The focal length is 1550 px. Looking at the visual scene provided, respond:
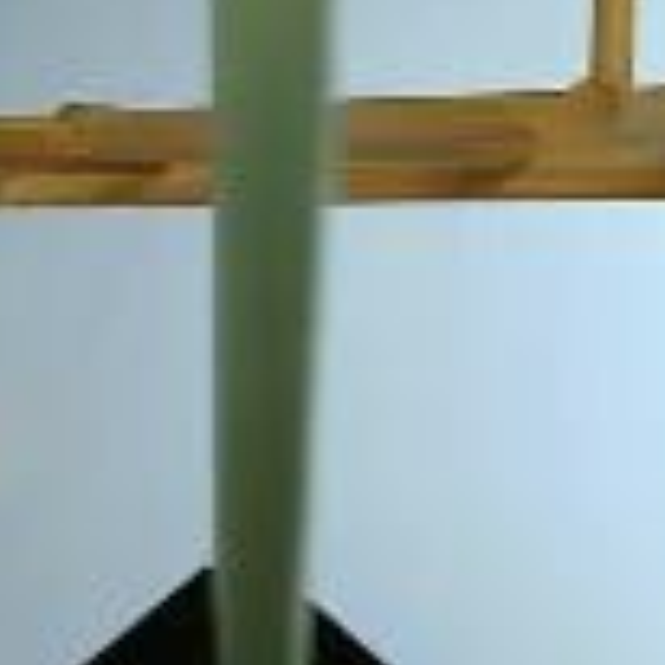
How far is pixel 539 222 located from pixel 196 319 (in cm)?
8.0

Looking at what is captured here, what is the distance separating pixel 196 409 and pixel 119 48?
82 mm

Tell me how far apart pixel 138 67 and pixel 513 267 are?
9.7cm

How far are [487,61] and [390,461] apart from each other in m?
0.082

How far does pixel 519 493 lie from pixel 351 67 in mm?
92

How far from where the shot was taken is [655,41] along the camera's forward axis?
0.292 m

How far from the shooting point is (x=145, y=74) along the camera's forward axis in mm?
342

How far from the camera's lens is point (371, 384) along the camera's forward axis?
32.0cm

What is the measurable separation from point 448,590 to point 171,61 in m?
0.128

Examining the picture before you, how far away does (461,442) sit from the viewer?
313mm

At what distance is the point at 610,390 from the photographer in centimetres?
29.9

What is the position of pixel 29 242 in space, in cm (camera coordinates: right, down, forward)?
(-7.1, -2.1, 35.8)

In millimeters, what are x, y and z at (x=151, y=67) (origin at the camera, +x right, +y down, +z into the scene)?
(-40, -58, 341)

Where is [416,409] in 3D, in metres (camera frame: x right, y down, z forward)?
(0.017, 0.016, 0.317)

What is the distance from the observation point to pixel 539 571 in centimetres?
30.7

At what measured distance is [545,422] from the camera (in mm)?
305

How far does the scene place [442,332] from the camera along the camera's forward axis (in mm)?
314

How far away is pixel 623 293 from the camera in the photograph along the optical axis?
0.975 ft
